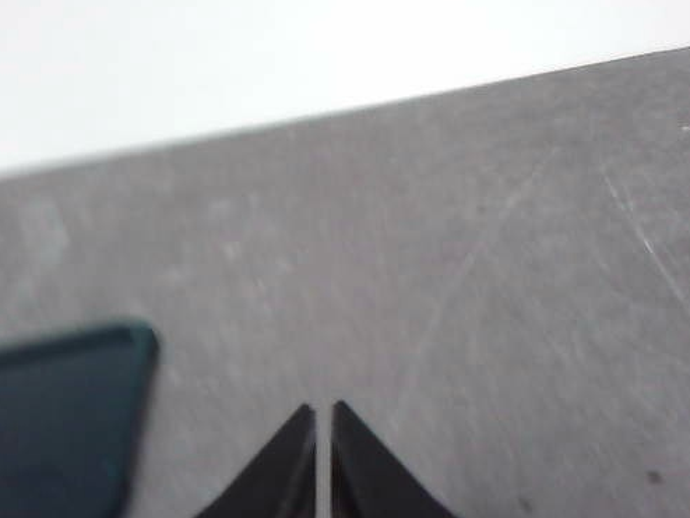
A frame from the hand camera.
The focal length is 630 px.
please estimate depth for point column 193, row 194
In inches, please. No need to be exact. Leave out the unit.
23

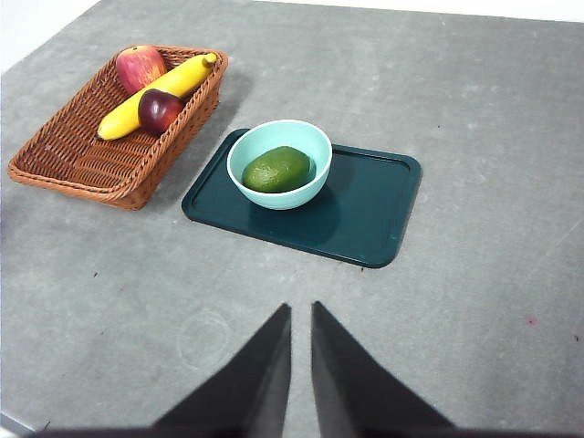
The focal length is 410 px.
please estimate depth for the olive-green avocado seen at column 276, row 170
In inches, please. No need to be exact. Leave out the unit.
18

